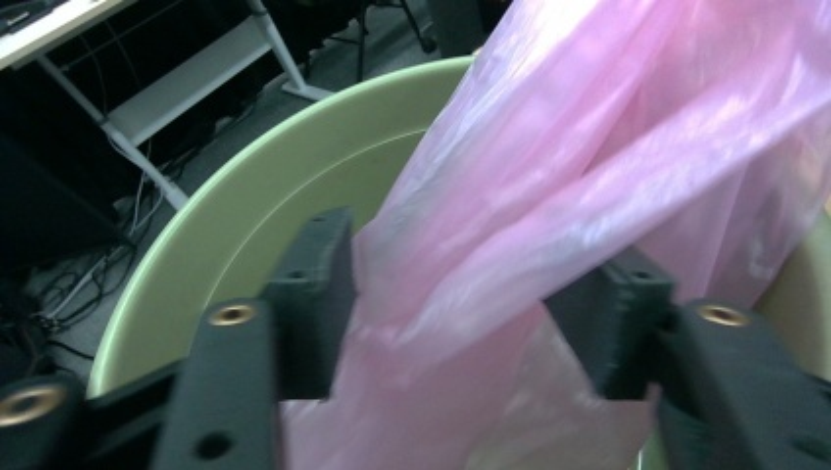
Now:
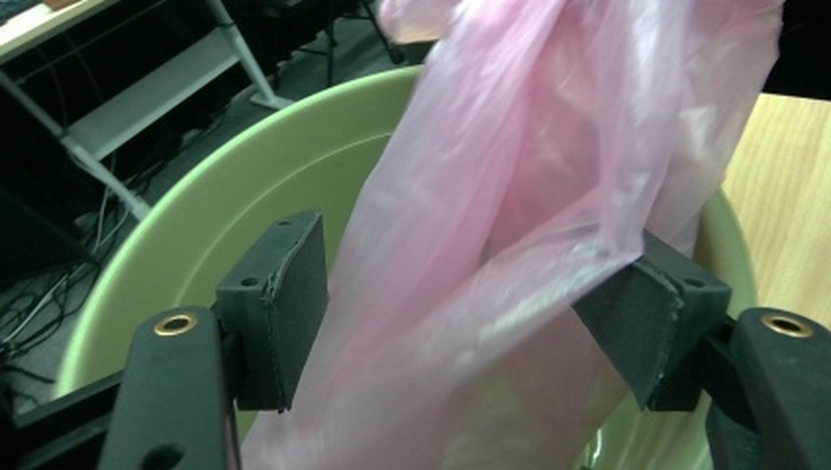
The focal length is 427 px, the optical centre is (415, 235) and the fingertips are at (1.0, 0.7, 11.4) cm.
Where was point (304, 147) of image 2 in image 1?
[339, 142]
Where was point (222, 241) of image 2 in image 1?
[255, 236]
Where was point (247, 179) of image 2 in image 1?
[281, 174]
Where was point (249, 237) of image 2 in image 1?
[283, 233]
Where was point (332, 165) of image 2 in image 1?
[366, 161]
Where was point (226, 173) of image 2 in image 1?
[259, 167]
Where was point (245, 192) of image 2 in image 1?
[279, 187]
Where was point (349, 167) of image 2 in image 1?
[383, 164]
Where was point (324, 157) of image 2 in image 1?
[358, 153]
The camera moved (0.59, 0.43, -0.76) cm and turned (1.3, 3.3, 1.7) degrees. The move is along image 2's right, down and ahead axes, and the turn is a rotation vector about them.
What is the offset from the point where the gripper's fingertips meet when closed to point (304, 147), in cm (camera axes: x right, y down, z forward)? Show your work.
Match in image 1: (339, 142)
Lens distortion: small
Without the rotation = (339, 142) rotated by (-1.3, -3.3, -1.7) degrees = (311, 154)
Parallax in x = 311 - 304 = 7 px, too small to triangulate
Depth by eye ~ 22.4 cm
Right of the camera = (x - centre x) * depth / focal length = (304 - 415) * 22.4 / 427 = -5.8 cm
Down from the camera = (y - centre y) * depth / focal length = (147 - 235) * 22.4 / 427 = -4.6 cm
Offset = (right, down, depth) - fingertips = (-5.8, -4.6, 22.4) - (1.0, 0.7, 11.4) = (-6.8, -5.3, 11.0) cm
Between the fingers? no
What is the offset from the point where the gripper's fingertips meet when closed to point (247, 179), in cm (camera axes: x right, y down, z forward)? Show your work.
Match in image 1: (281, 174)
Lens distortion: small
Without the rotation = (281, 174) rotated by (-1.3, -3.3, -1.7) degrees = (252, 187)
Parallax in y = 187 - 179 = 8 px, too small to triangulate
Depth by eye ~ 21.3 cm
Right of the camera = (x - centre x) * depth / focal length = (247 - 415) * 21.3 / 427 = -8.4 cm
Down from the camera = (y - centre y) * depth / focal length = (179 - 235) * 21.3 / 427 = -2.8 cm
Offset = (right, down, depth) - fingertips = (-8.4, -2.8, 21.3) - (1.0, 0.7, 11.4) = (-9.4, -3.5, 9.9) cm
Between the fingers? no
